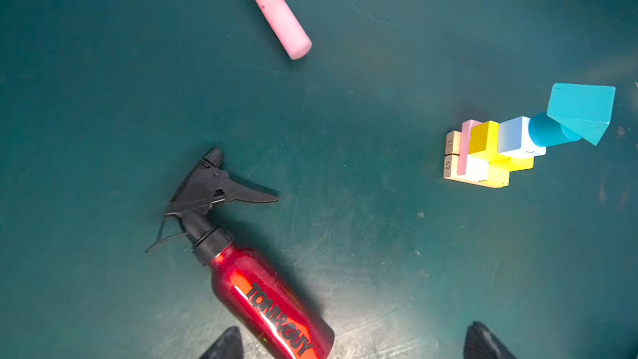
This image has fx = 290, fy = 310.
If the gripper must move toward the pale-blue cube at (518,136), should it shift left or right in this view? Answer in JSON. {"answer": "right"}
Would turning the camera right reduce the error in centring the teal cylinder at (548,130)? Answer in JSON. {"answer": "yes"}
